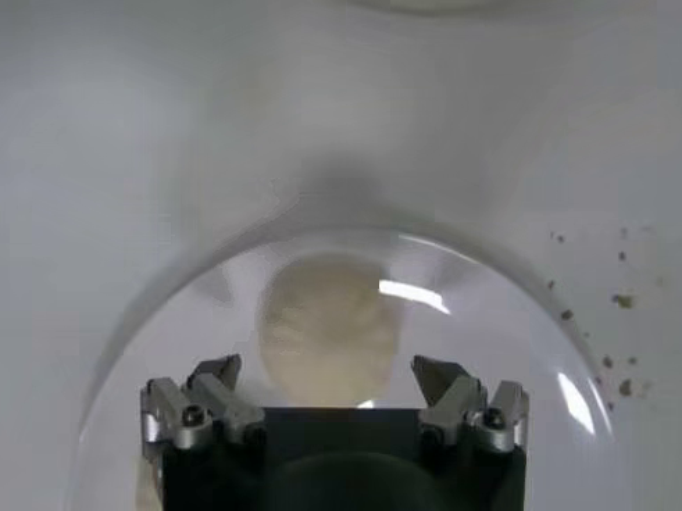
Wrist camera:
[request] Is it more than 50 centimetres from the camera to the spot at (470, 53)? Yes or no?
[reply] no
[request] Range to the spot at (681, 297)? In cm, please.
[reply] 33.2 centimetres
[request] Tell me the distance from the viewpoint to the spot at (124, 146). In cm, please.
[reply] 28.2 centimetres
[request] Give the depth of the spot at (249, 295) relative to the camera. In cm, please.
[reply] 26.7 centimetres
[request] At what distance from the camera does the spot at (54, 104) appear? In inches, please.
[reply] 11.0 inches
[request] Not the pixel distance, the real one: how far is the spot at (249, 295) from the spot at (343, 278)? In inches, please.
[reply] 2.3 inches
